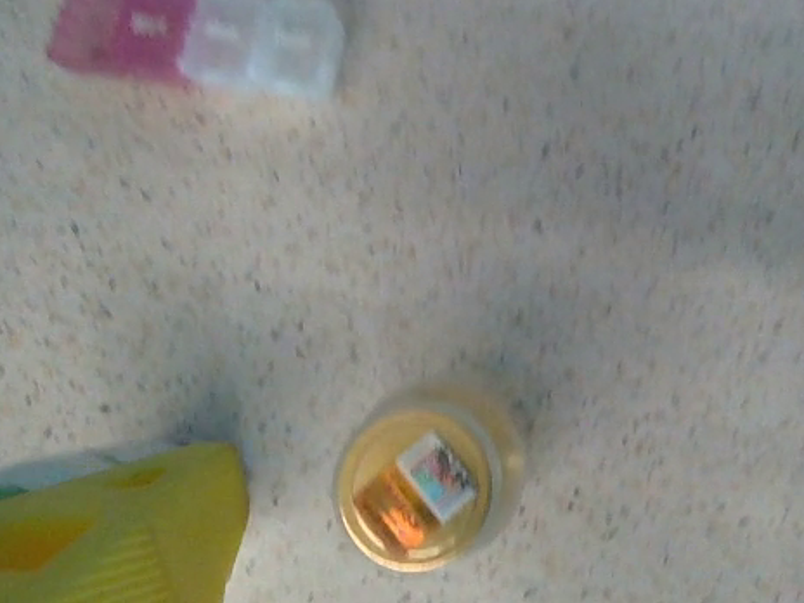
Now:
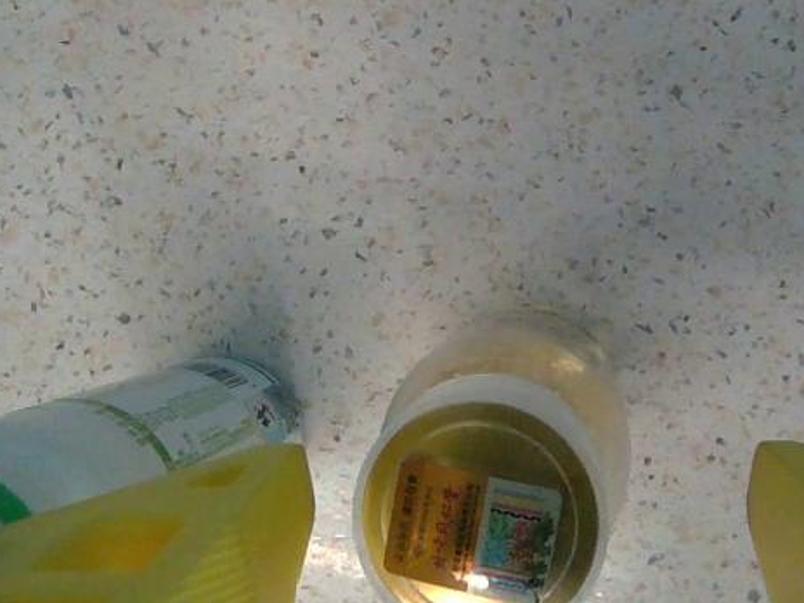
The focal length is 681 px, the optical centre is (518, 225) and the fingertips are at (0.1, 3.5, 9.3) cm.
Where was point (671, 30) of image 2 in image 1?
[534, 183]
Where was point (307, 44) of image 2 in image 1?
[266, 193]
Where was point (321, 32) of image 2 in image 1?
[276, 184]
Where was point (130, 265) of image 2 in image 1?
[114, 364]
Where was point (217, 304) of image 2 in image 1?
[183, 393]
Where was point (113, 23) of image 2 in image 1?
[116, 177]
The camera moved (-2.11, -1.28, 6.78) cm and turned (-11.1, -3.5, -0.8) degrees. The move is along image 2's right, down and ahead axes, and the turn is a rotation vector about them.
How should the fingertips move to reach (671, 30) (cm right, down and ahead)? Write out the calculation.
Match in image 1: (534, 183)
Lens distortion: small
Corrected for the turn = (534, 183) rotated by (11.1, 3.5, 0.8) degrees = (579, 47)
Shift in x = 579 − 671 = -92 px
Pixels from centre = 579 − 518 = 61 px
Depth = (focal length × move right − pixels from centre × move ahead) ÷ shift = (681 × (-2.11) − 61 × 6.78) ÷ (-92) = (-1436.91 − 413.58) ÷ (-92) = -1850.49 ÷ (-92) = 20.1 cm
Right of the camera = (x − centre x) × depth ÷ focal length = (671 − 518) × 20.1 ÷ 681 = 4.5 cm
Down from the camera = (y − centre y) × depth ÷ focal length = (30 − 225) × 20.1 ÷ 681 = -5.8 cm
From the fingertips = (right, down, depth) − fingertips = (4.5, -5.8, 20.1) − (0.1, 3.5, 9.3) = (4.4, -9.3, 10.8) cm
Between the fingers? no
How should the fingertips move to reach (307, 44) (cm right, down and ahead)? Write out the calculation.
Match in image 1: (266, 193)
Lens distortion: small
Corrected for the turn = (266, 193) rotated by (11.1, 3.5, 0.8) degrees = (307, 57)
Shift in y = 57 − 44 = 13 px
Pixels from centre = 57 − 225 = -168 px
Depth = (focal length × move down − pixels from centre × move ahead) ÷ shift = (681 × (-1.28) − (-168) × 6.78) ÷ 13 = (-871.68 − (-1139.04)) ÷ 13 = 267.36 ÷ 13 = 20.6 cm
Right of the camera = (x − centre x) × depth ÷ focal length = (307 − 518) × 20.6 ÷ 681 = -6.4 cm
Down from the camera = (y − centre y) × depth ÷ focal length = (44 − 225) × 20.6 ÷ 681 = -5.5 cm
From the fingertips = (right, down, depth) − fingertips = (-6.4, -5.5, 20.6) − (0.1, 3.5, 9.3) = (-6.5, -9.0, 11.3) cm
Between the fingers? no
